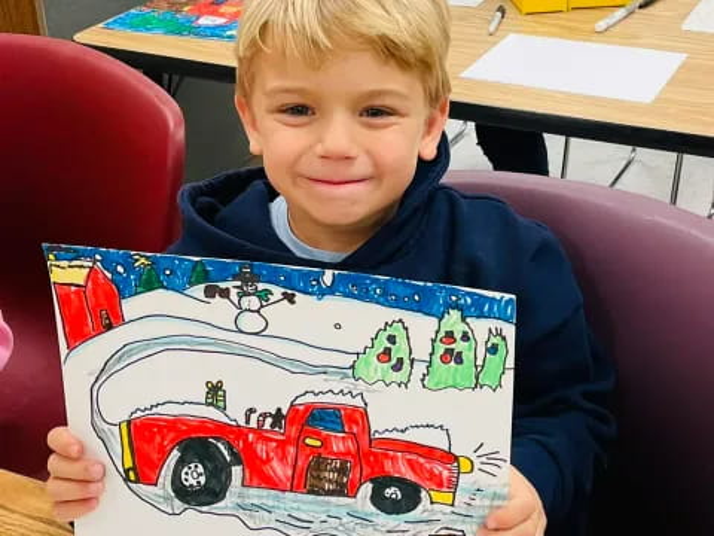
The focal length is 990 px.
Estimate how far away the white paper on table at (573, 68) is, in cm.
163.3
